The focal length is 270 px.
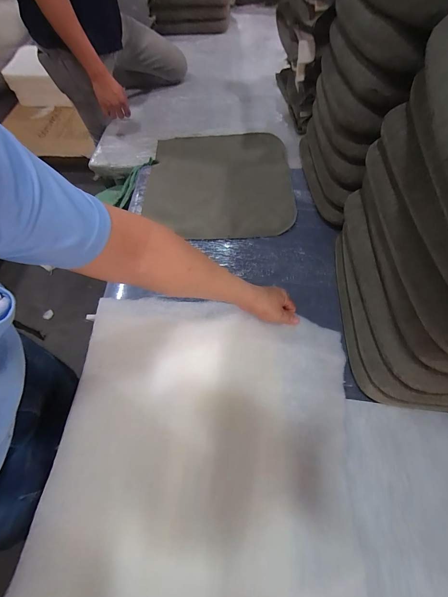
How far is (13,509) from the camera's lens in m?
0.452

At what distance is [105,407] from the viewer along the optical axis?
52.9cm

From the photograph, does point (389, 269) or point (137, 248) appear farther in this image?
point (389, 269)

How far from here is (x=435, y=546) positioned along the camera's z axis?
1.573 ft

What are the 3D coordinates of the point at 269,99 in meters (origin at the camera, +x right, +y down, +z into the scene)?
(0.199, -0.883, 1.091)

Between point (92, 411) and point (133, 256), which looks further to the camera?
point (92, 411)

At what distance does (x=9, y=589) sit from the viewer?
0.425m

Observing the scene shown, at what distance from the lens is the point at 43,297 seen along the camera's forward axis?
1410 millimetres

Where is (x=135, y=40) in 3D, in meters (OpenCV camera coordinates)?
(-0.364, -1.071, 1.009)

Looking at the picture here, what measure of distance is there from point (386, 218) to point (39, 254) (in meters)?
0.506

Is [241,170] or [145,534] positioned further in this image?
[241,170]

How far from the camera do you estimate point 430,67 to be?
30.9 centimetres

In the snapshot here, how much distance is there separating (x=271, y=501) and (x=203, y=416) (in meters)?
0.163

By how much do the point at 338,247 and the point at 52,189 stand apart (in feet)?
2.118

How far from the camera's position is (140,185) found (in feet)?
2.841

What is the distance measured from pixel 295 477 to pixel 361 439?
16.7 cm

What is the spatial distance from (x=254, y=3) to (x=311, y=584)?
100.45 inches

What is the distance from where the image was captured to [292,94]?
41.64 inches

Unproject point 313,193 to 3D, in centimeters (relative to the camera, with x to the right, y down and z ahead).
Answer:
(28.3, -33.6, 81.3)

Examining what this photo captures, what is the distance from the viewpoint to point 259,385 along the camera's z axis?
52.4cm

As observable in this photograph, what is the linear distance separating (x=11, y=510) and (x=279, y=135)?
3.980ft

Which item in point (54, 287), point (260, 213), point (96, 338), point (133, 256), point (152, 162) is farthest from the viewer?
point (54, 287)

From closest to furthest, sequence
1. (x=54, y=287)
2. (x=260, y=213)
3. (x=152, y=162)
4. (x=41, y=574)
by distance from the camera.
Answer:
(x=41, y=574) → (x=260, y=213) → (x=152, y=162) → (x=54, y=287)
